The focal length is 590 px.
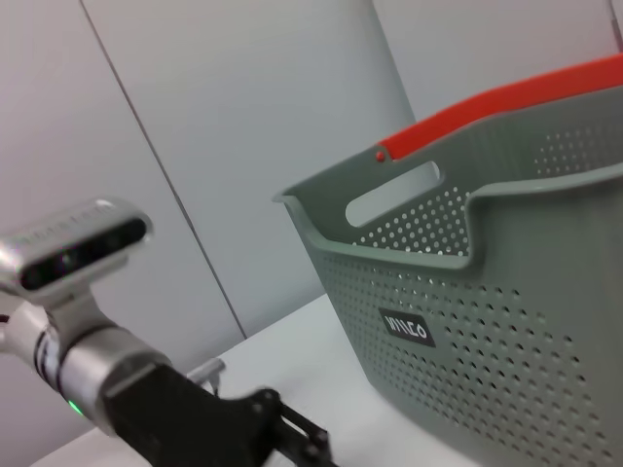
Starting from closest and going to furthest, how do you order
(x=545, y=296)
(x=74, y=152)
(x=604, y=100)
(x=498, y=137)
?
1. (x=545, y=296)
2. (x=604, y=100)
3. (x=498, y=137)
4. (x=74, y=152)

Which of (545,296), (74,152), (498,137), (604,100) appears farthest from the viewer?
(74,152)

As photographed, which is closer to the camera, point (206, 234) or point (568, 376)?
point (568, 376)

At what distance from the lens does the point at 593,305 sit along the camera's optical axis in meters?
0.23

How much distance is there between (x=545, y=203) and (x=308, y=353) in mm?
482

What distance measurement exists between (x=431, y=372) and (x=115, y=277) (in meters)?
0.53

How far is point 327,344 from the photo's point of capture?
67.3 centimetres

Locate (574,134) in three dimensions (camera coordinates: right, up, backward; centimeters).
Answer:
(22.1, 8.7, -51.0)

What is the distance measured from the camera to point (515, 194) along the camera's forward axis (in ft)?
0.75

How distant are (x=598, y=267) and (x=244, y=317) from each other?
671mm

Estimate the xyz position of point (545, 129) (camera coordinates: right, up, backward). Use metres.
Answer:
(0.206, 0.096, -0.537)

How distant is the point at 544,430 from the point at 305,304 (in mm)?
593

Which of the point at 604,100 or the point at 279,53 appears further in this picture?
the point at 279,53

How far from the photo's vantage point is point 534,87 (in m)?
0.53

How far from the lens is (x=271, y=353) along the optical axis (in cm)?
71.6

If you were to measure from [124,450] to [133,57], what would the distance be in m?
0.47

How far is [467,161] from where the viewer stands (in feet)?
1.92

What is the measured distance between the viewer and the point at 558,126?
1.718 feet

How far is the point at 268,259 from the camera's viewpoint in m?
0.85

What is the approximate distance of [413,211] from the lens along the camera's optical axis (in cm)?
58.0

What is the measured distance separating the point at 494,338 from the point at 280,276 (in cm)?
58.3

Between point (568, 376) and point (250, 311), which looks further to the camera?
point (250, 311)

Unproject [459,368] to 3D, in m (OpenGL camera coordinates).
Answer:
(0.082, -0.076, -0.341)
